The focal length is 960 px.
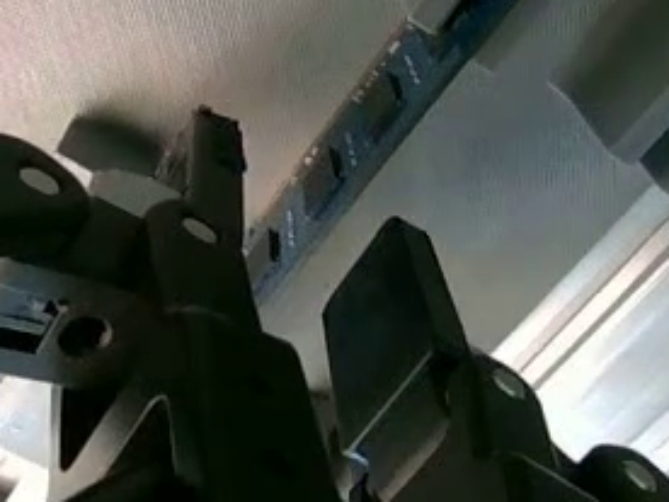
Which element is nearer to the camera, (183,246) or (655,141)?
(183,246)

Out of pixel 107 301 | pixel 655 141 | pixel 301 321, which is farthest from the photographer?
pixel 301 321

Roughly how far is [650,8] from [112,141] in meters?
0.088

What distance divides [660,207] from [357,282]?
0.199 feet

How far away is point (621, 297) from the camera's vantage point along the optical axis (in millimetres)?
190

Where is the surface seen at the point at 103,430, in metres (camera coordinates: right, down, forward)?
(-0.026, 0.021, 0.107)

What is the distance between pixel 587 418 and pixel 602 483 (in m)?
0.081

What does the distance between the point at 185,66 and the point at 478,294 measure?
2.69 inches

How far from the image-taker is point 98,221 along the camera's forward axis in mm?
118

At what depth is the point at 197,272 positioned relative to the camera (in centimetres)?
11.0

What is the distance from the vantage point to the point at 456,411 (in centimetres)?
12.2

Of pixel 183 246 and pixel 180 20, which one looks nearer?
pixel 183 246

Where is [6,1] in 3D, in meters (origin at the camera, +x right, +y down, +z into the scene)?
(-0.053, -0.040, 0.150)

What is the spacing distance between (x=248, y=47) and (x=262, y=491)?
9.4 centimetres

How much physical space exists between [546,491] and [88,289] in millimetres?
55

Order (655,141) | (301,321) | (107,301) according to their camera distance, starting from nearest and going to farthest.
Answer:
(107,301) < (655,141) < (301,321)

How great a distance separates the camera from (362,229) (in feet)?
0.573

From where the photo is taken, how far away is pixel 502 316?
0.185 metres

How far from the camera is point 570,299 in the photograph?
0.190 metres

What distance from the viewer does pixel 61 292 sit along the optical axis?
0.356 feet

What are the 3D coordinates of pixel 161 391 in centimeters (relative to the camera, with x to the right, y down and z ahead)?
(-1.7, 1.4, 9.4)

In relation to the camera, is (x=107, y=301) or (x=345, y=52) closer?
(x=107, y=301)

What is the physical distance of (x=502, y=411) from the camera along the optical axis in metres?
0.119
